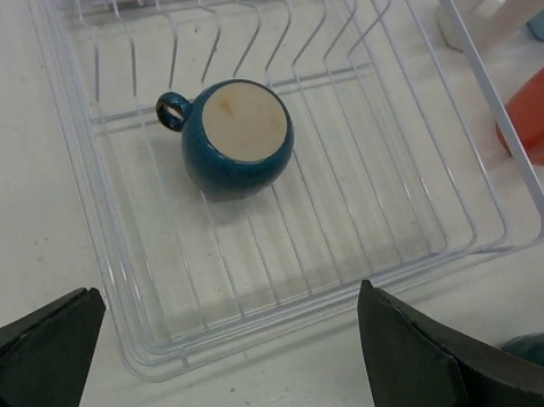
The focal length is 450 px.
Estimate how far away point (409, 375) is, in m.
0.103
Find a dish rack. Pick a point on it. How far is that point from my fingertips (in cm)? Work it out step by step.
Where the fingertips would meet: at (224, 317), depth ≈ 14.8 cm
Dish rack: at (388, 196), depth ≈ 42.3 cm
Ahead = object depth - fingertip depth = 42.3 - 14.8 = 27.5 cm
Right of the fingertips ≈ 14.0 cm
Down from the fingertips ≈ -6.9 cm
Total distance = √(ahead² + right² + down²) = √(27.5² + 14.0² + (-6.9)²) = 31.6 cm
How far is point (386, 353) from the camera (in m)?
0.119
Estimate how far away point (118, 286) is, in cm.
36.1
